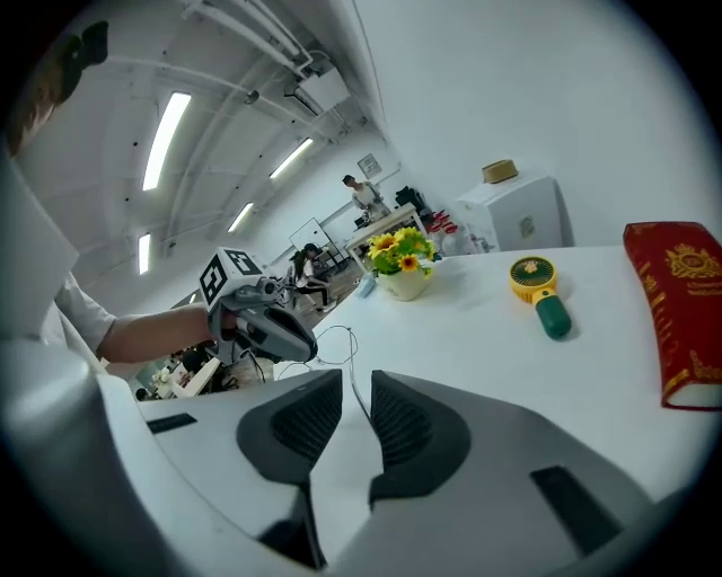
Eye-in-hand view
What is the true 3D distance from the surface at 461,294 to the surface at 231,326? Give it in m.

About 0.404 m

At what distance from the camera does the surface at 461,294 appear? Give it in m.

About 0.320 m

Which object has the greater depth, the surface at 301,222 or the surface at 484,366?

The surface at 301,222

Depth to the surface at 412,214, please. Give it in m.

About 1.996 m

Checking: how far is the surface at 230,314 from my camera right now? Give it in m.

About 0.192 m

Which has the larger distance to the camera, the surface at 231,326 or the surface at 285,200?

The surface at 285,200

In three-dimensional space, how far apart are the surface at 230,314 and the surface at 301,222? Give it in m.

About 5.846 m

